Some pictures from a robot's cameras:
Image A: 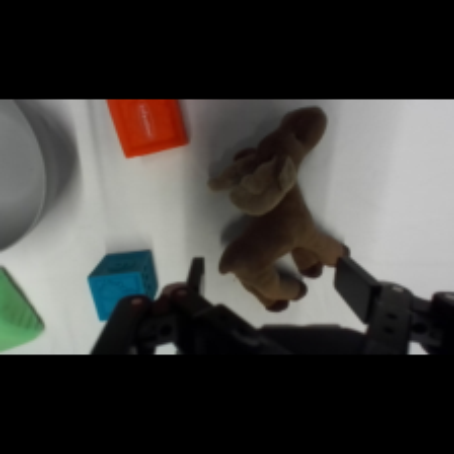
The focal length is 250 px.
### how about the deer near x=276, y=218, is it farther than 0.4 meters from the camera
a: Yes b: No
b

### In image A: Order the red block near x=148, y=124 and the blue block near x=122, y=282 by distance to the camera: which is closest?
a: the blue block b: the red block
b

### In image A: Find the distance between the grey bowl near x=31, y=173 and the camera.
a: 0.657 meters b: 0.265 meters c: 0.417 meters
b

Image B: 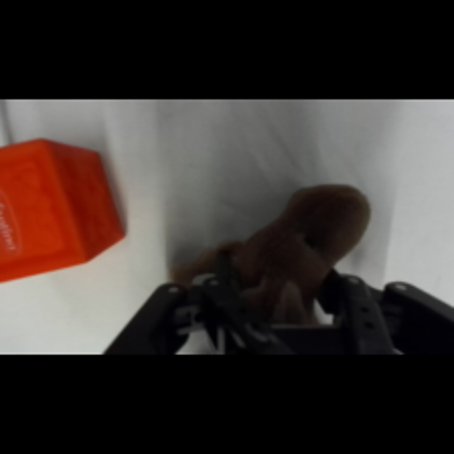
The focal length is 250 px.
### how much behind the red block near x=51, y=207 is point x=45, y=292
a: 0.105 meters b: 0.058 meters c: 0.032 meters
b

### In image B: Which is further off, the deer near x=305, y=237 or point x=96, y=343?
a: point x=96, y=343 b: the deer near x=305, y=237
a

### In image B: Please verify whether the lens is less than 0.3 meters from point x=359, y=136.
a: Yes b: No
a

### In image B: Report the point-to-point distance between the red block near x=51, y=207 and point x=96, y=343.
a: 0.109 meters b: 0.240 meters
a

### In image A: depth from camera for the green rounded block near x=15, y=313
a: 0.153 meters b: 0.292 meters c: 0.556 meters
b

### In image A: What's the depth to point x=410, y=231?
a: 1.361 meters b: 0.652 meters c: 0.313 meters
c

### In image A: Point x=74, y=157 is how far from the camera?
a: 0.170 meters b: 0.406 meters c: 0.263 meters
c

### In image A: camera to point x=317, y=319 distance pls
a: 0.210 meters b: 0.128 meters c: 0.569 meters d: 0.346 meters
d

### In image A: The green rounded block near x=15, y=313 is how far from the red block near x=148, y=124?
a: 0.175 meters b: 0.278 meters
b

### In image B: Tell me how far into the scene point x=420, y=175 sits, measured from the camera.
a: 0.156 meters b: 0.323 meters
a

